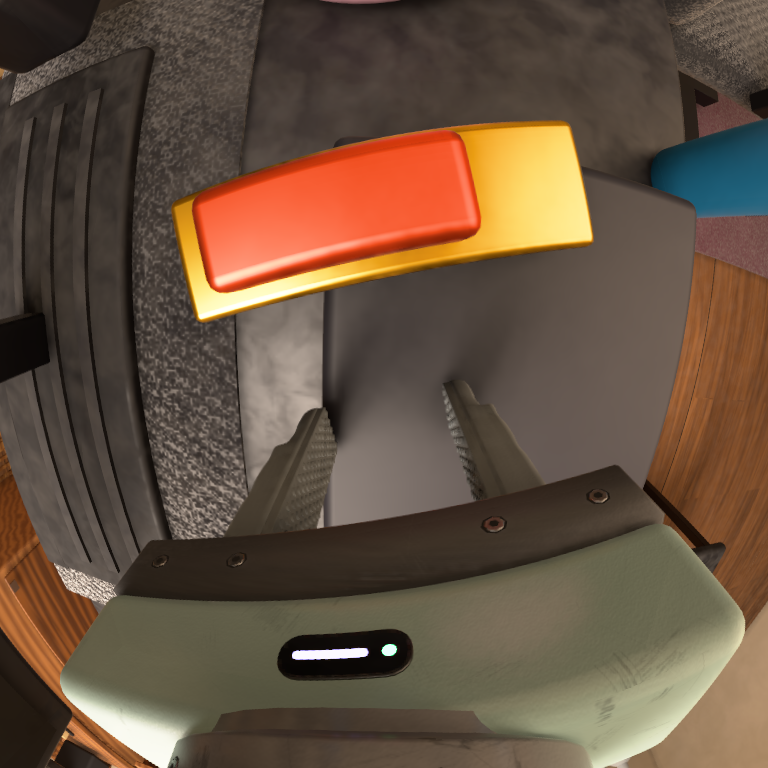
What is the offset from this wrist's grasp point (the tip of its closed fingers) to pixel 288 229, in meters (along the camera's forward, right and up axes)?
(-0.079, -0.030, 0.062)

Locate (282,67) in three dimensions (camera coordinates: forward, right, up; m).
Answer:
(0.229, -0.081, 0.252)

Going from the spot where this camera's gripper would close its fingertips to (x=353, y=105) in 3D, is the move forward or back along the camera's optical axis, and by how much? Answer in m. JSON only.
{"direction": "forward", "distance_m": 0.055}

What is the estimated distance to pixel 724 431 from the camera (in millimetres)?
1127

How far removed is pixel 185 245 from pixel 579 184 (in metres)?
0.151

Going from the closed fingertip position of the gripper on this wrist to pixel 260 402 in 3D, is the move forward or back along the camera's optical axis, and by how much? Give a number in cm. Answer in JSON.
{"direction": "forward", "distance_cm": 12.8}

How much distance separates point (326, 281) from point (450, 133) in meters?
0.066

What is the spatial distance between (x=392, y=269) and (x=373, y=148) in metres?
0.044

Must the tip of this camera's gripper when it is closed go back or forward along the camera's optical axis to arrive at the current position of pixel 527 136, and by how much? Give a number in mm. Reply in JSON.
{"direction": "back", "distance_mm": 71}

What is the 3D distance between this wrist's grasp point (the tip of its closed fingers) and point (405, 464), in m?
0.027

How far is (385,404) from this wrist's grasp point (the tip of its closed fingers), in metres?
0.007

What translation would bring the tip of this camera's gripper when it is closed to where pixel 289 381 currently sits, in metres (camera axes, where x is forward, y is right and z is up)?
(0.122, -0.078, 0.018)

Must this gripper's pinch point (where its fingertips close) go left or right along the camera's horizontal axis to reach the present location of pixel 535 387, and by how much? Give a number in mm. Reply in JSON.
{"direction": "right", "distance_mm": 72}

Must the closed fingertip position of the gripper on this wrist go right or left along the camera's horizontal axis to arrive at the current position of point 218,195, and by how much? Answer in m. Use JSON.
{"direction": "left", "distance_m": 0.053}

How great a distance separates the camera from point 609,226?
0.507 feet

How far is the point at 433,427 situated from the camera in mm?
187

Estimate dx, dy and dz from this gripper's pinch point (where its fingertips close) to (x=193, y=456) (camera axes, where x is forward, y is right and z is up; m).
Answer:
(0.139, -0.178, -0.051)

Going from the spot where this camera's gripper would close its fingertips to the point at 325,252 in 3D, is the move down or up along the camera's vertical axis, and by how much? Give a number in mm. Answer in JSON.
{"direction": "up", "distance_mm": 55}

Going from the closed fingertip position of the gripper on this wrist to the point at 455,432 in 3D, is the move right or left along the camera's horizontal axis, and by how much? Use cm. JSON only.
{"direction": "right", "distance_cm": 2.6}

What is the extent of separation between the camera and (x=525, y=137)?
0.376ft
